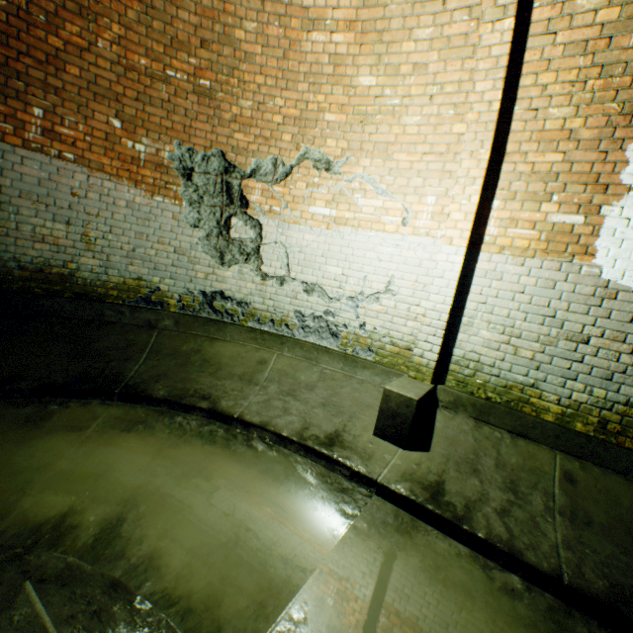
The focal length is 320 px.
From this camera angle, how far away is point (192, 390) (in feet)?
11.5

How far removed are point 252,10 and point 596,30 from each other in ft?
10.7

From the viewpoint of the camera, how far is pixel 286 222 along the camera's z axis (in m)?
4.41

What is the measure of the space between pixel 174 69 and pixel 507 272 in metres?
4.53

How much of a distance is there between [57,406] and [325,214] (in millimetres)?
3597

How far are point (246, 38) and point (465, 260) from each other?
3.56 metres

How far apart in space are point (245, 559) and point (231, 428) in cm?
144

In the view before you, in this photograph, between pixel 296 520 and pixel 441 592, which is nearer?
pixel 441 592

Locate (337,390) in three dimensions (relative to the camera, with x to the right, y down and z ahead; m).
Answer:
(0.26, 0.91, 3.89)

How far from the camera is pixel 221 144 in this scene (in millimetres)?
4246

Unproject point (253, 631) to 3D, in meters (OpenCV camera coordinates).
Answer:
(-0.29, 1.46, 1.46)

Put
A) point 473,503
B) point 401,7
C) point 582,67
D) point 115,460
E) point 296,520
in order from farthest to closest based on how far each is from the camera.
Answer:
1. point 401,7
2. point 582,67
3. point 473,503
4. point 115,460
5. point 296,520

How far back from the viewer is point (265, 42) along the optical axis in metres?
3.62

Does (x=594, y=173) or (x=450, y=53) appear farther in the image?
(x=450, y=53)

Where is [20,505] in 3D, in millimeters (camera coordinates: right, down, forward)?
(-1726, 1103, 1844)

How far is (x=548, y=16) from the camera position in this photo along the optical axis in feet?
8.77

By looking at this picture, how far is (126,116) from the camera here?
393 cm

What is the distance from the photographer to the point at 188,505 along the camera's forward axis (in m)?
2.10

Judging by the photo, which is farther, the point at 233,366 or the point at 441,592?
the point at 233,366

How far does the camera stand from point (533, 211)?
3.22m

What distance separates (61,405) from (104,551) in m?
1.81

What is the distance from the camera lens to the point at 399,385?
3.32 meters

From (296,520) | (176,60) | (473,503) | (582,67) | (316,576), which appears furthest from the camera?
(176,60)
